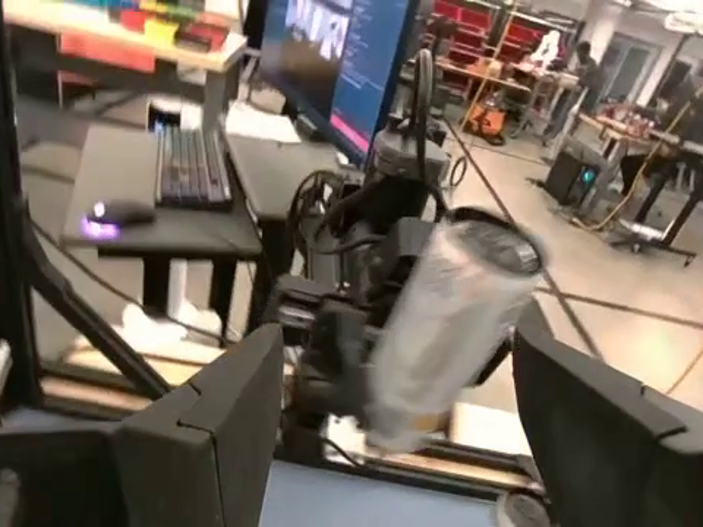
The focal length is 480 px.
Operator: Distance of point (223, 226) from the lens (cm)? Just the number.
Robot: 96.6
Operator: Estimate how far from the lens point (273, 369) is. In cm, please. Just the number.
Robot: 8.7
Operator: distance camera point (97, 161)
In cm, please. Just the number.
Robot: 107.7
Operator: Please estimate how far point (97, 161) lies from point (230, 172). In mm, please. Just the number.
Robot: 293
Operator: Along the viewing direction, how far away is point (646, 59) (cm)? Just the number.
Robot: 511.3
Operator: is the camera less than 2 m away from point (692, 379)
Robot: no
